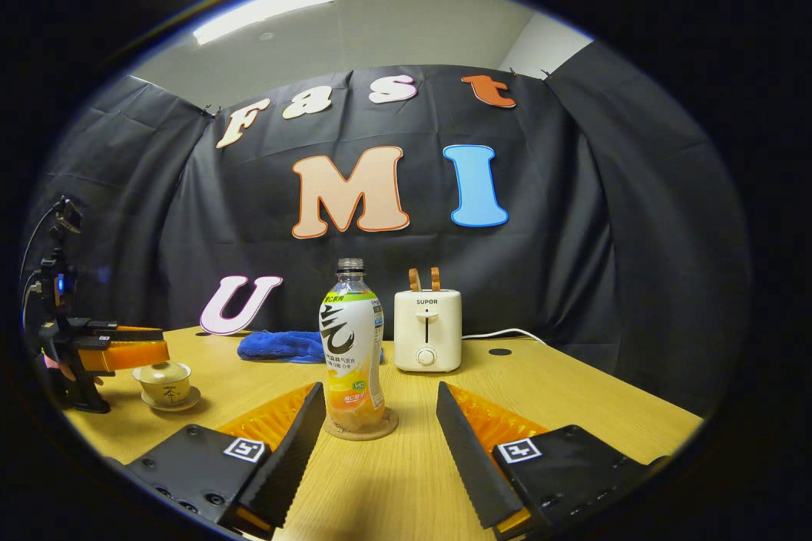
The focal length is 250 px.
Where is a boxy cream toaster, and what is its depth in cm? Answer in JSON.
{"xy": [426, 330], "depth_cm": 42.7}
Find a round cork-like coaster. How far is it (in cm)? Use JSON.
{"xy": [361, 429], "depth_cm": 22.8}
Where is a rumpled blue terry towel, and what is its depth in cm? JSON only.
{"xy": [279, 345], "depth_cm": 46.9}
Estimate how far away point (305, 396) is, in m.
0.12
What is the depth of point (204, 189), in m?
0.92
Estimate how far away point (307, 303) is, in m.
0.78
